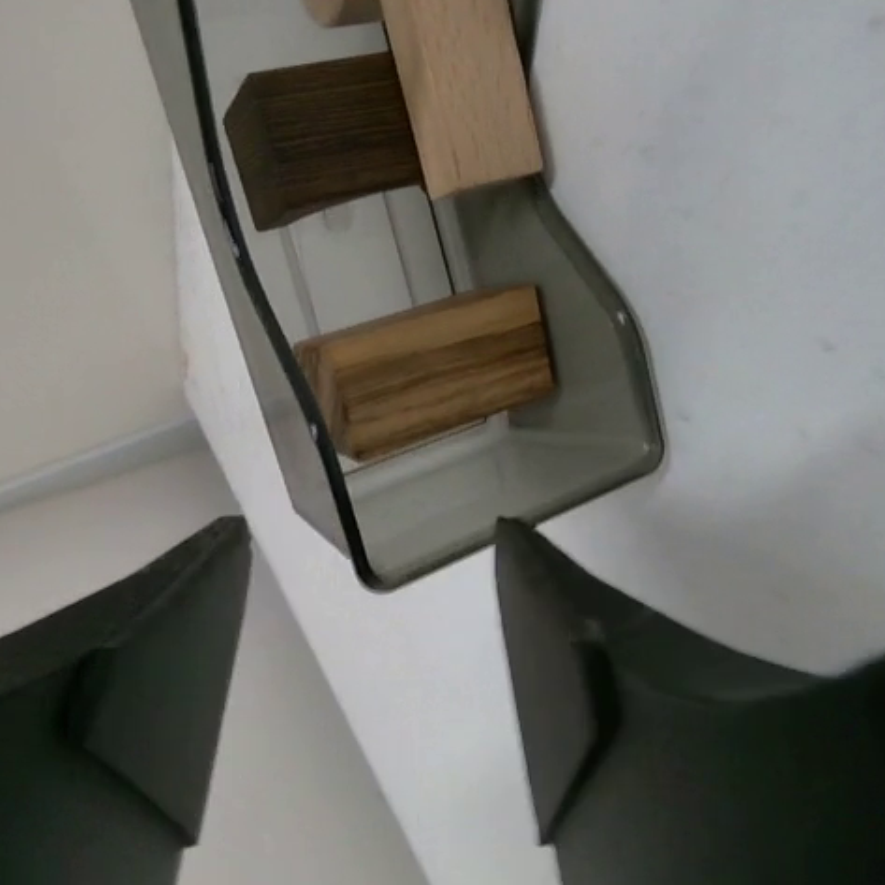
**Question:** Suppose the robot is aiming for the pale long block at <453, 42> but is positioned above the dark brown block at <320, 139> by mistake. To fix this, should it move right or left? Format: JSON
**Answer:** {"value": "right"}

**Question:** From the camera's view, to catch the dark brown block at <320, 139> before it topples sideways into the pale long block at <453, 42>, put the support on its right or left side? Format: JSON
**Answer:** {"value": "right"}

